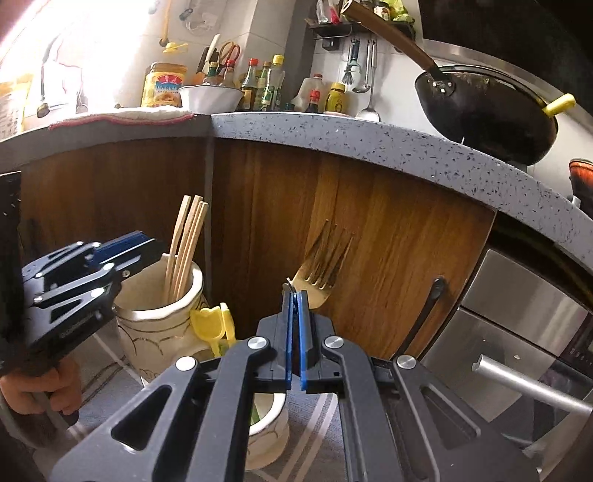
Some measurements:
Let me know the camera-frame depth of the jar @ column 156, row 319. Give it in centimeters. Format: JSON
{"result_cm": 12}

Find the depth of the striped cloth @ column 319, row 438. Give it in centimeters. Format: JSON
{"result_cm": 18}

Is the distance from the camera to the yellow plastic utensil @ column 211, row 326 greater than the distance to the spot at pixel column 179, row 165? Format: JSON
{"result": false}

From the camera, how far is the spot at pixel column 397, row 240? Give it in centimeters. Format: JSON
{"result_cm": 24}

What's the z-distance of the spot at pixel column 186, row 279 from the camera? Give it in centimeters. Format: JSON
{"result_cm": 17}

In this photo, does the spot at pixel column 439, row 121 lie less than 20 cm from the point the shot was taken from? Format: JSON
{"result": false}

